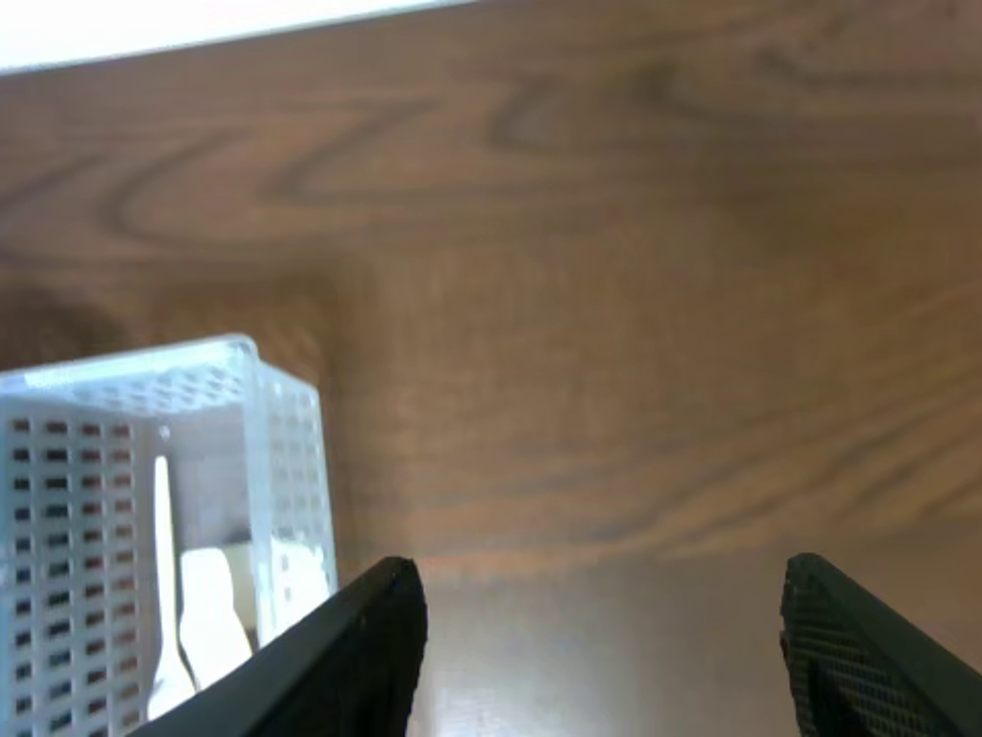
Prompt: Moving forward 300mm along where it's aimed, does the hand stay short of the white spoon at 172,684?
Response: no

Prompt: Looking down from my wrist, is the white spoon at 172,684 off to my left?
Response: yes

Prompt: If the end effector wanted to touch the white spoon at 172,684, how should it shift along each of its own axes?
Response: left 218mm, down 221mm, forward 168mm

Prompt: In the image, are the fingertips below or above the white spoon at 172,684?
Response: above

